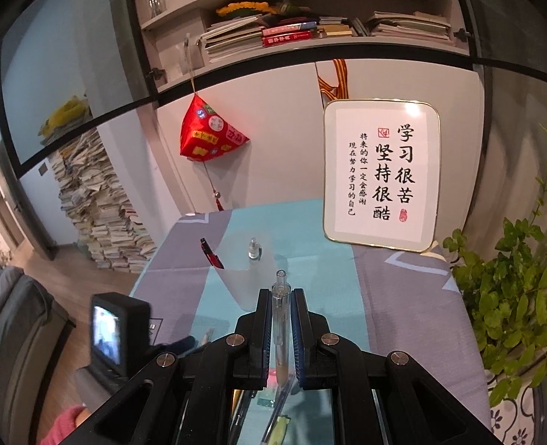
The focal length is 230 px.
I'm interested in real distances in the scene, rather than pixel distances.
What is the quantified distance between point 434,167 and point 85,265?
7.639ft

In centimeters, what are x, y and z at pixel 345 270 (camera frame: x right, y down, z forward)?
(10.8, 7.1, 32.7)

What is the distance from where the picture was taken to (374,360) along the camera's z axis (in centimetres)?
6.3

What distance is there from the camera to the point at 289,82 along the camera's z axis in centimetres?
52.4

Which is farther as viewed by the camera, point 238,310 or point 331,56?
point 331,56

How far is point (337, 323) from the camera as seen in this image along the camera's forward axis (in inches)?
10.28

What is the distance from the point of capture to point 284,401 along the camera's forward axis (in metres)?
0.191

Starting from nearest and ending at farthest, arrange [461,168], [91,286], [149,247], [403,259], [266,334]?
[266,334]
[403,259]
[461,168]
[149,247]
[91,286]

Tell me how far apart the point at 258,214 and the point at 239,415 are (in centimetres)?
39.5

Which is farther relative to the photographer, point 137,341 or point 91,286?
point 91,286

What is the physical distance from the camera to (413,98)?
0.475 metres

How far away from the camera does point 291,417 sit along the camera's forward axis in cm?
17.5

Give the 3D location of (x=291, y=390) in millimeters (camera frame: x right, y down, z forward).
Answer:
(19, 184, 201)

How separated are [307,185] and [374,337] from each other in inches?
21.33

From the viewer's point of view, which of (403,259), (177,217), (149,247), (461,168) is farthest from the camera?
(149,247)

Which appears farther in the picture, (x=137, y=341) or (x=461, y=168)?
(x=461, y=168)

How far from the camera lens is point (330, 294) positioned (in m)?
0.301

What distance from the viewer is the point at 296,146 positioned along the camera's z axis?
2.089 feet

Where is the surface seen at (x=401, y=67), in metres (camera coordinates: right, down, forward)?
(0.333, -0.420, 0.432)

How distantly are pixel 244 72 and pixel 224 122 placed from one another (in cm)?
16.3

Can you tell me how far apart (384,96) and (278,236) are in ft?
1.555

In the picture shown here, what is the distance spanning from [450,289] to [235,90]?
26.09 inches

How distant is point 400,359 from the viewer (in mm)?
57
